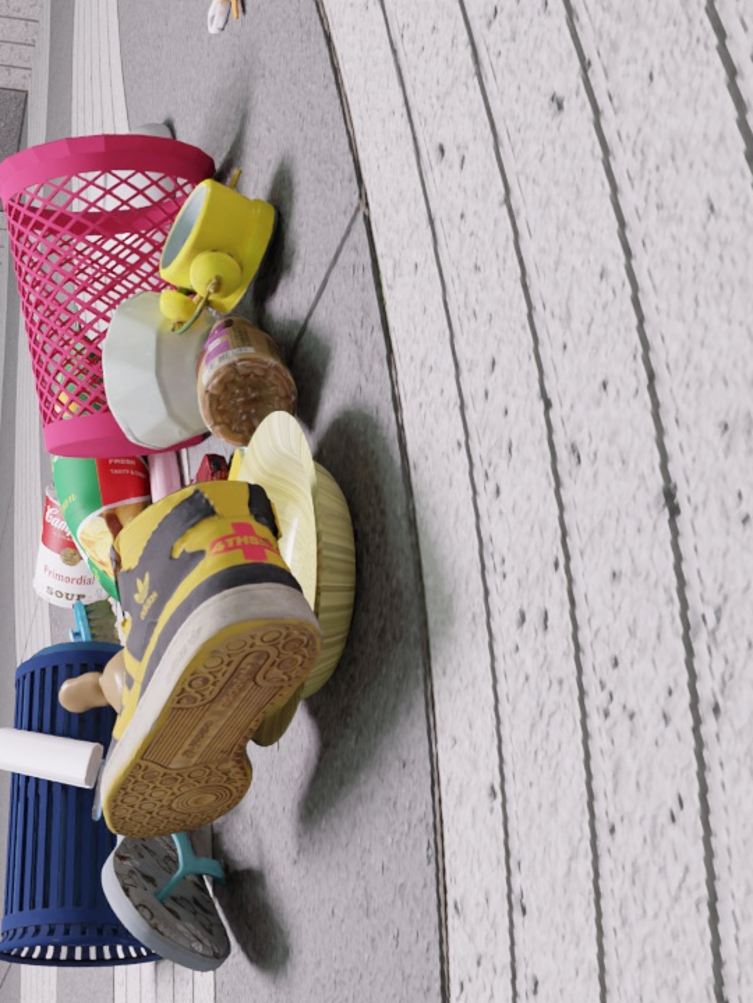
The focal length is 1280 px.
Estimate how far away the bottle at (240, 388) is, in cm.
83.0
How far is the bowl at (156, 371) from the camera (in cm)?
93.2
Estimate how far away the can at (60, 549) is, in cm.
137.8
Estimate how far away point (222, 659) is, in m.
0.648
